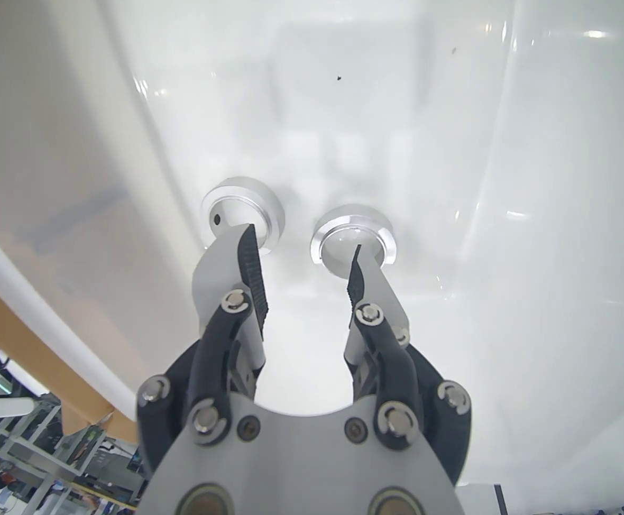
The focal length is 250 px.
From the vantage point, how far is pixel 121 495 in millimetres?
2688

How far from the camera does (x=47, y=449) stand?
2.645m

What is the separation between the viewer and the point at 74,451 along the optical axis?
2848 millimetres

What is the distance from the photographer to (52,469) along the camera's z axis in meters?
2.299

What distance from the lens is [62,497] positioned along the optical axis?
2.521 m

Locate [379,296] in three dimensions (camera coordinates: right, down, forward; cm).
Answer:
(2.5, 1.4, 9.4)

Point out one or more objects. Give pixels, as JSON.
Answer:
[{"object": "white tray", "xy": [527, 128]}]

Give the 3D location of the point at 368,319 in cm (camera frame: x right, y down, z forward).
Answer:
(1.9, 2.0, 8.4)

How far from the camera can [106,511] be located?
242.3 centimetres

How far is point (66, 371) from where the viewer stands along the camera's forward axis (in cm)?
29.4

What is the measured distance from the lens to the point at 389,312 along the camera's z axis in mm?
89
